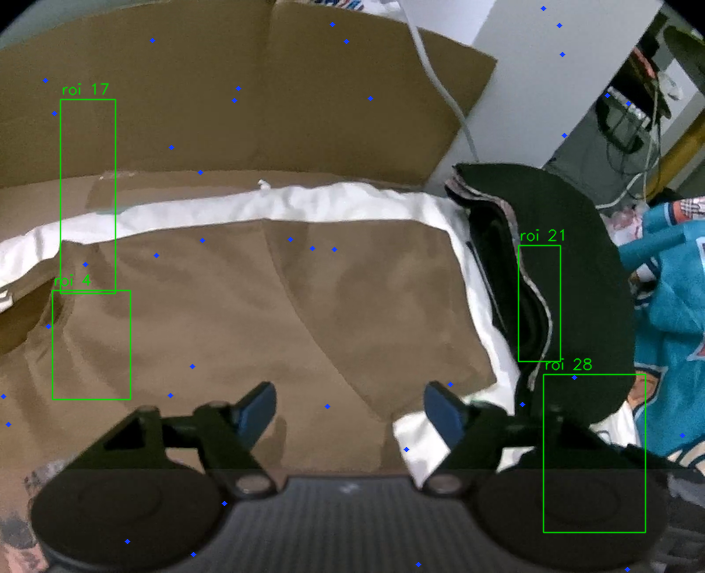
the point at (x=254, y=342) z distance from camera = 24 cm
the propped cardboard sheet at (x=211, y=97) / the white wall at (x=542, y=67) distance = 39 cm
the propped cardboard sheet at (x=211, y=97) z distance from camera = 28 cm
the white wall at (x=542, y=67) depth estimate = 26 cm
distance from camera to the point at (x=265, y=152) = 35 cm
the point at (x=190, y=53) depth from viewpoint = 23 cm
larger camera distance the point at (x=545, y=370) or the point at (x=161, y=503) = the point at (x=545, y=370)
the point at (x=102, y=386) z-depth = 19 cm
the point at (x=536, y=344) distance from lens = 25 cm
